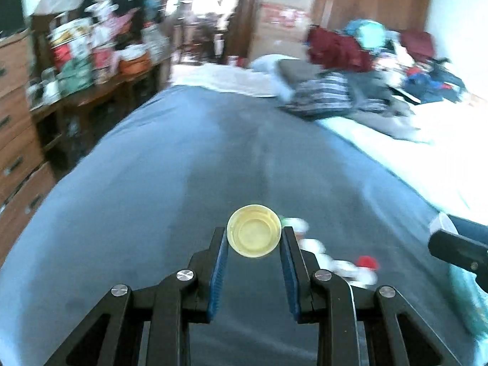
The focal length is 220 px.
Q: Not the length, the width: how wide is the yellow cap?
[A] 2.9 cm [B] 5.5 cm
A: A
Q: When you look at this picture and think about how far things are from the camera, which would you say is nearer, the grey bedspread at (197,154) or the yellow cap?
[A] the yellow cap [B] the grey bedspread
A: A
